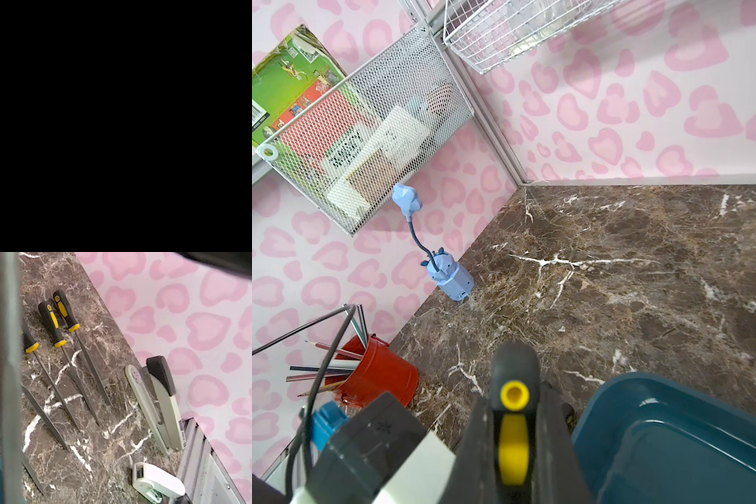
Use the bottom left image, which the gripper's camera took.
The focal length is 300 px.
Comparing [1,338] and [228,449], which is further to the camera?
[228,449]

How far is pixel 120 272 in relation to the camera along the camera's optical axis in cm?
67.1

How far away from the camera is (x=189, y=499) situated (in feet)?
1.739

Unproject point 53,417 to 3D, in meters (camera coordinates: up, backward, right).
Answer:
(-0.044, -0.349, -0.085)

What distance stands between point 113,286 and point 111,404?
1.013 ft

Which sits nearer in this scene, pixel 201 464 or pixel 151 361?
pixel 151 361

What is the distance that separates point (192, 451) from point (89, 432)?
0.309 m

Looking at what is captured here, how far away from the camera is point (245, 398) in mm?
698

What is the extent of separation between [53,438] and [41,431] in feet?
0.059

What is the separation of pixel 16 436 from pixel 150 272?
0.640m

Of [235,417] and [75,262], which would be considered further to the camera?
[235,417]

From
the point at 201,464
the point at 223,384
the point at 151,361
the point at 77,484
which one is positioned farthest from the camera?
the point at 223,384

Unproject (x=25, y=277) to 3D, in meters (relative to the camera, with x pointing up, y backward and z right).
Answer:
(0.138, -0.415, -0.142)

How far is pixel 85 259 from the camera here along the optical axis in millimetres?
677

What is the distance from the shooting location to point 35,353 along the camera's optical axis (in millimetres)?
358

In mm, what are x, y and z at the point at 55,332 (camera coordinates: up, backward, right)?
(58, -401, -95)

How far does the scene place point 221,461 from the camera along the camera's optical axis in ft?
2.470

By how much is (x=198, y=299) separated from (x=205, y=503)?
0.349 m

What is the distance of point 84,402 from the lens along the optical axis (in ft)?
1.362

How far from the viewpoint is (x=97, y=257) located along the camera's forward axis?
0.672 m

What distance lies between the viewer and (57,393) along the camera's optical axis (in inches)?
14.41

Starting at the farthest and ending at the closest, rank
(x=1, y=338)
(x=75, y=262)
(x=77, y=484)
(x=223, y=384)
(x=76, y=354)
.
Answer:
(x=223, y=384) > (x=75, y=262) > (x=76, y=354) > (x=77, y=484) > (x=1, y=338)

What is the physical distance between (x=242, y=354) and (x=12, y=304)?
66.3 centimetres
